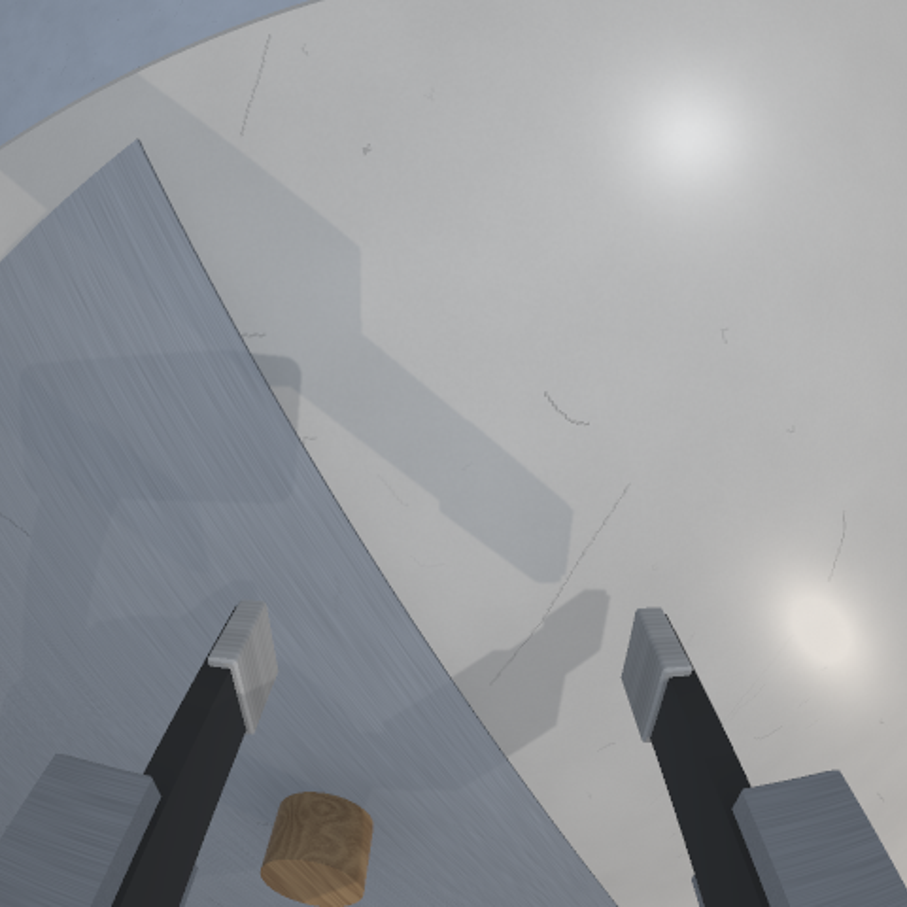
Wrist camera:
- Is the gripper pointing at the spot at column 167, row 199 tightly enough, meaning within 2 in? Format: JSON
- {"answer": false}
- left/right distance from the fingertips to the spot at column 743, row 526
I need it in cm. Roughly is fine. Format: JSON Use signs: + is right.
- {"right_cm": 6}
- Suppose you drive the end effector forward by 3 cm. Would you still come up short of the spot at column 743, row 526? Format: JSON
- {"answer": false}
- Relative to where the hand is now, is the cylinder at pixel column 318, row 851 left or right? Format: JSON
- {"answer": "left"}
